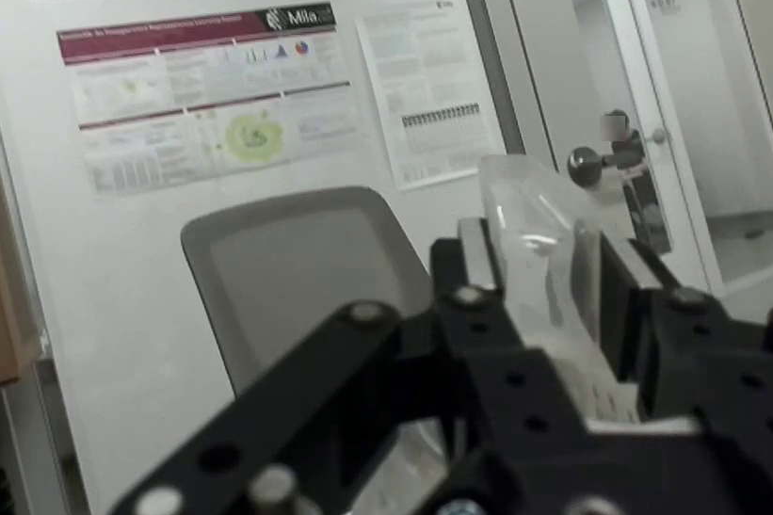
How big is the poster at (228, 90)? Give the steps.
Real span ~ 78.7 cm
Opposite edges: (76, 115), (345, 71)
Span in the image = sqrt((345 - 76)**2 + (115 - 71)**2) = 273 px
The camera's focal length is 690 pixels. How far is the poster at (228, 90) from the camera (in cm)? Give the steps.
Distance from the camera = focal length * real span / span in the image = 690 * 78.7 / 273 = 198.9 cm
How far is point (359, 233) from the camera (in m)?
1.208
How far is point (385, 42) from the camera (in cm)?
222.9
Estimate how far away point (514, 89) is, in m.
1.536
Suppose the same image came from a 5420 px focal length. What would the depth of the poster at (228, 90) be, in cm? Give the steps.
Distance from the camera = focal length * real span / span in the image = 5420 * 78.7 / 273 = 1562.5 cm
